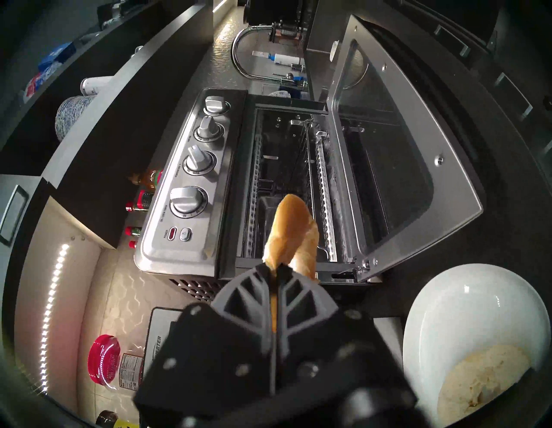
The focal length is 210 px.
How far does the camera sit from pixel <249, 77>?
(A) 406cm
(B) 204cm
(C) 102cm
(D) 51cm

C

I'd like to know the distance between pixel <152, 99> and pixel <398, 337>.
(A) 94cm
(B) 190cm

A

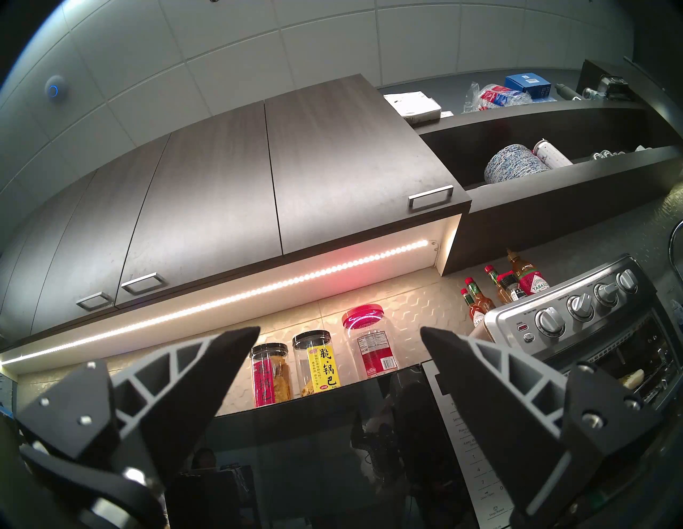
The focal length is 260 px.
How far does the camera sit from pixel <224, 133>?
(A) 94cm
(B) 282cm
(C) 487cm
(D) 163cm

A

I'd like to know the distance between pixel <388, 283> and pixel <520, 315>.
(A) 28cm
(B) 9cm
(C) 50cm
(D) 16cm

C

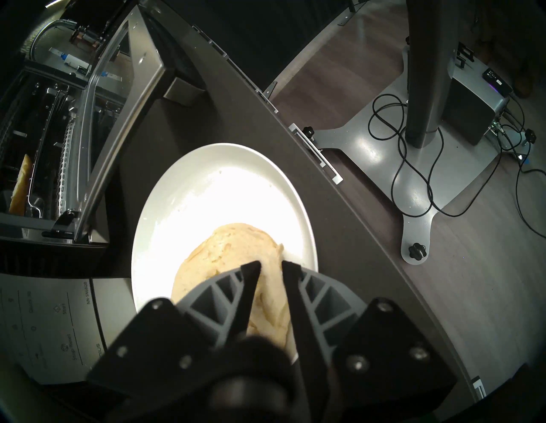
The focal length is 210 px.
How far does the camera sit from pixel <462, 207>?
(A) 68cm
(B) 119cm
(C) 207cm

A

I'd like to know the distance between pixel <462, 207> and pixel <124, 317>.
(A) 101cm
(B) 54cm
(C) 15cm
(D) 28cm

A

